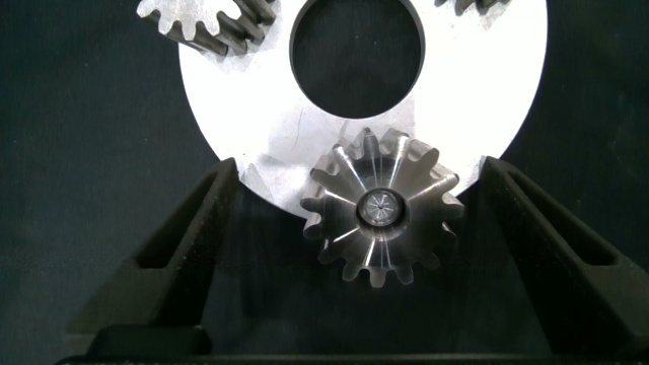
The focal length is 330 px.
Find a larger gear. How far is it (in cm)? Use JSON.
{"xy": [380, 217], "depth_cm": 10.4}
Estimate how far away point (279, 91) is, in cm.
12.4
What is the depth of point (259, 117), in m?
0.125
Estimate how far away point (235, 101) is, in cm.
12.5
